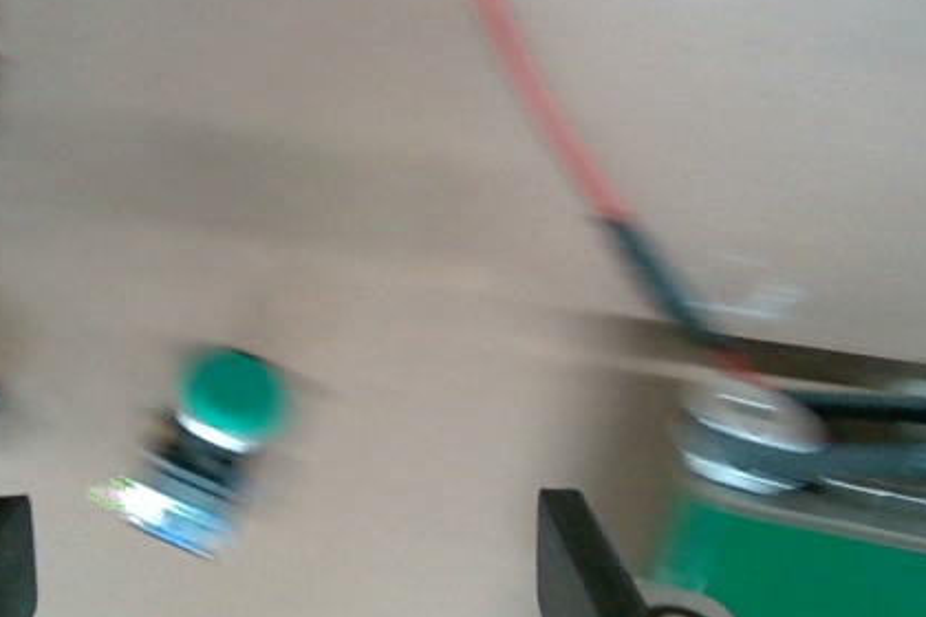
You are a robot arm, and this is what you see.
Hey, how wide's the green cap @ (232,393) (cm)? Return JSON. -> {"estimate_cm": 4.1}
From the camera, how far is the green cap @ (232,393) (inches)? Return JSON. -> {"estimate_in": 12.3}
